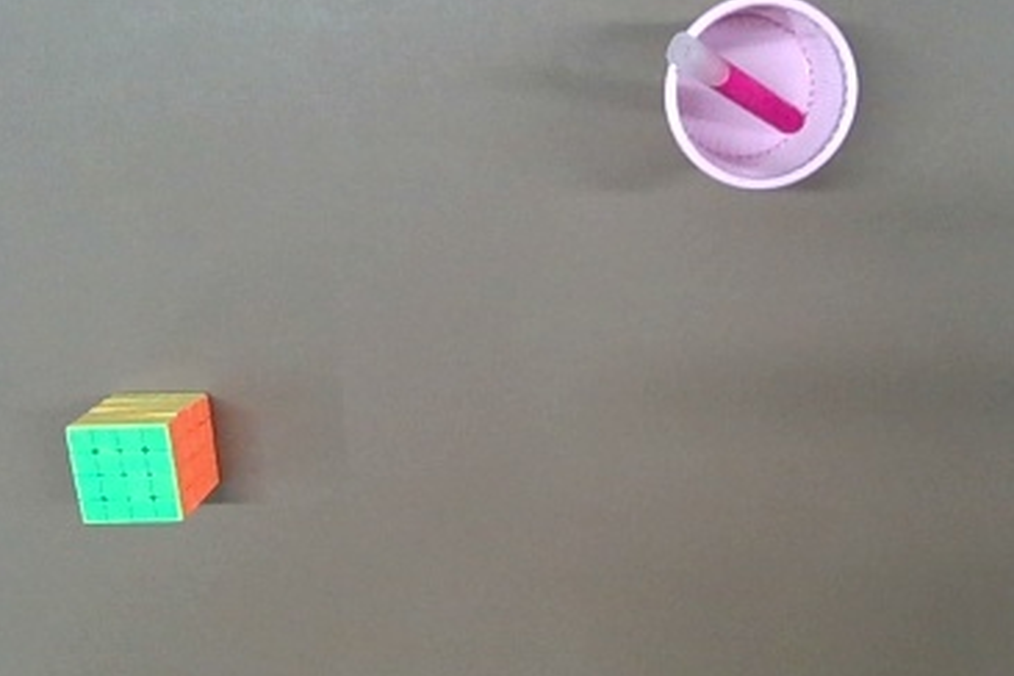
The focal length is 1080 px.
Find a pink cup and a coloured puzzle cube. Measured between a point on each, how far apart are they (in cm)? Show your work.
Pink cup: at (774, 37), depth ≈ 56.4 cm
Coloured puzzle cube: at (139, 447), depth ≈ 59.5 cm
Gap across the image ≈ 41.1 cm
Depth gap = 59.5 - 56.4 = 3.1 cm
Total distance = √(gap across the image² + depth gap²) = √(41.1² + 3.1²) = 41.2 cm
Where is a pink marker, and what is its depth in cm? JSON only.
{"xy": [694, 59], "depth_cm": 49.7}
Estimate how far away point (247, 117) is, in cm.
60.3
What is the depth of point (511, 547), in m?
0.667
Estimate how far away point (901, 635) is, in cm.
67.6
